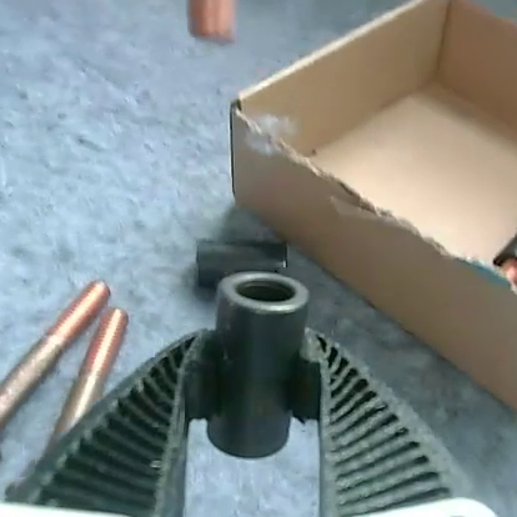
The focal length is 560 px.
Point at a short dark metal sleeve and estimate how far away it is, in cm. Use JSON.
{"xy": [262, 312], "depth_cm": 10.5}
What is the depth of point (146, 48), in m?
0.334
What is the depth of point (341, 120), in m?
0.278
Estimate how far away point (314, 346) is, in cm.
11.6
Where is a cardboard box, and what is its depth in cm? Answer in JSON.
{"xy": [401, 150], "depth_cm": 28.4}
